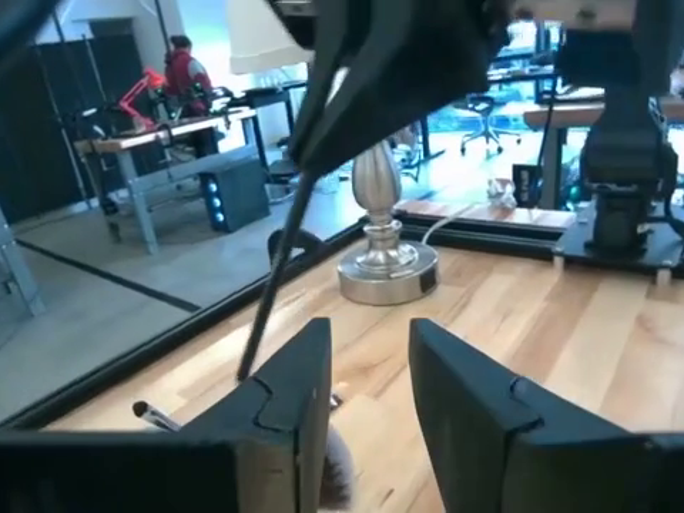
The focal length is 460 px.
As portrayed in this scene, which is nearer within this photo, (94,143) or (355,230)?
(355,230)

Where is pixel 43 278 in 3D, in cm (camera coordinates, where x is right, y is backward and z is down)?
(-222.1, -335.0, 16.5)

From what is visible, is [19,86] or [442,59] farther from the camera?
[19,86]

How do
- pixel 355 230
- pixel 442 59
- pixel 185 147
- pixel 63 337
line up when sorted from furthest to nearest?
pixel 185 147 → pixel 63 337 → pixel 355 230 → pixel 442 59

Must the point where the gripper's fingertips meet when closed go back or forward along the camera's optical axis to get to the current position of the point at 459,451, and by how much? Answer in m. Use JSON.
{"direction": "back", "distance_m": 0.034}

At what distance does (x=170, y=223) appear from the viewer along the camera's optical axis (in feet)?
13.883

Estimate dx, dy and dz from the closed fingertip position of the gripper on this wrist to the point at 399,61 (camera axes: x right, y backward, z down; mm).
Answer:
(14, -66, -94)

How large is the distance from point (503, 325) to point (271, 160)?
429.3cm

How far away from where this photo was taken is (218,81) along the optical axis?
13.986ft

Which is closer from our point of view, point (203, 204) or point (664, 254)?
point (664, 254)

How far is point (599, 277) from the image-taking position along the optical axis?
1.793 ft

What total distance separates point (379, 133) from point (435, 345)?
127 mm

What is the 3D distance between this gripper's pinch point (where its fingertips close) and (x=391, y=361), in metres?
0.353

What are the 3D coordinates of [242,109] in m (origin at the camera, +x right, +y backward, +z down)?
(-0.892, -4.130, -1.323)

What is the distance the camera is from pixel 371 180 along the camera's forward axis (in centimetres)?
53.8

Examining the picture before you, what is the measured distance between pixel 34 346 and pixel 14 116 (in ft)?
9.008

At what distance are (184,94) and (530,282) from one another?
4.047 m

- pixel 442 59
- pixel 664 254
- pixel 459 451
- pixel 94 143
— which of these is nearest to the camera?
pixel 459 451

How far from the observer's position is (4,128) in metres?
4.016

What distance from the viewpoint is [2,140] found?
13.169 ft

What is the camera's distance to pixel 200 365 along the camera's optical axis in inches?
19.16

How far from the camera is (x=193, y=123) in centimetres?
375.9

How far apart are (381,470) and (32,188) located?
16.349 ft

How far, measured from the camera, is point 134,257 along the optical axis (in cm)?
353.9

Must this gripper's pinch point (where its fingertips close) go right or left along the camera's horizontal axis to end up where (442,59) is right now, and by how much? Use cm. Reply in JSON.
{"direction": "right", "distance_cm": 3.2}

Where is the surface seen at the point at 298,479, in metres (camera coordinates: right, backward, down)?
(-0.006, -0.061, 0.030)

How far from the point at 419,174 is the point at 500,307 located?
3.697 m
